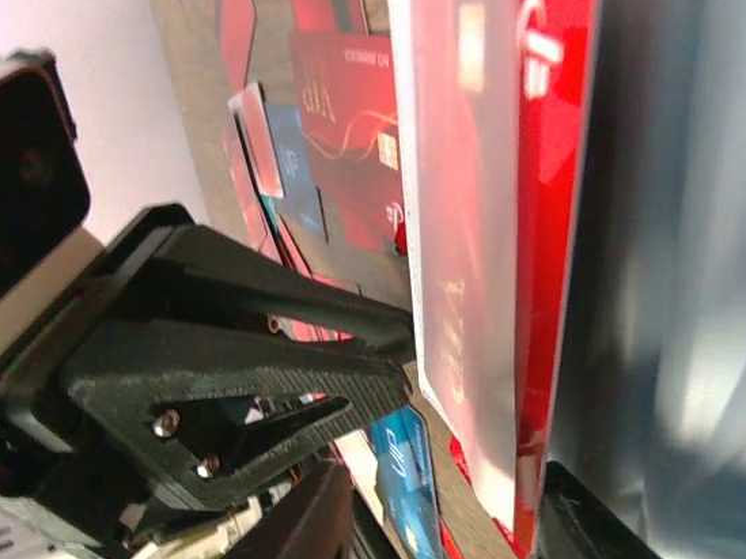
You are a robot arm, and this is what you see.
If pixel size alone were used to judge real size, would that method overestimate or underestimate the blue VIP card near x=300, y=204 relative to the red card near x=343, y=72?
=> underestimate
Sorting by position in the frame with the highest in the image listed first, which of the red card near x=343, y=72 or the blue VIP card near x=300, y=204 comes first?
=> the red card
